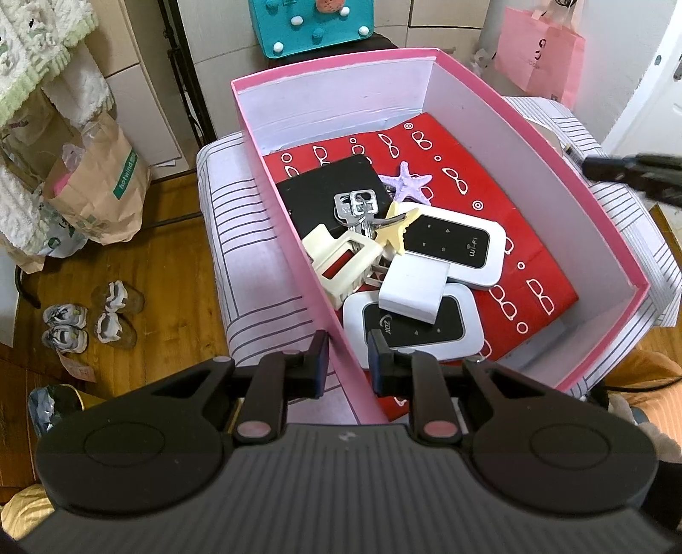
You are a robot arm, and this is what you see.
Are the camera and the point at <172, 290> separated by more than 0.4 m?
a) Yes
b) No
a) Yes
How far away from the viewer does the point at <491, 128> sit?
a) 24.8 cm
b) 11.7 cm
a) 24.8 cm
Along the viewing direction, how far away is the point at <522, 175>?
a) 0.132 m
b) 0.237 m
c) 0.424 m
b) 0.237 m
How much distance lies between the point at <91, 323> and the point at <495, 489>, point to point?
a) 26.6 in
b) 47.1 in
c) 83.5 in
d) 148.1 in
b) 47.1 in
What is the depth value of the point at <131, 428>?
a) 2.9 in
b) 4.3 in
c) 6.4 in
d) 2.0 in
d) 2.0 in
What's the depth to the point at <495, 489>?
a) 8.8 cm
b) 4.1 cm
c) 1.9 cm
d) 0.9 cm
b) 4.1 cm
